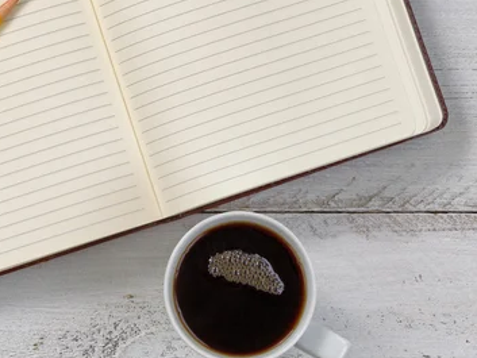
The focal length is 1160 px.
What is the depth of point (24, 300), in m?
0.666
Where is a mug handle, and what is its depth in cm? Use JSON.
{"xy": [323, 345], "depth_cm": 59.2}
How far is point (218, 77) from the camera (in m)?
0.610
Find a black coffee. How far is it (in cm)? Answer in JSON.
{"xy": [238, 301], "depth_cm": 61.0}
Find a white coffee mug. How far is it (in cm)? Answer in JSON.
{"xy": [303, 327], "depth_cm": 58.8}
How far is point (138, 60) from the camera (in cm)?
61.0
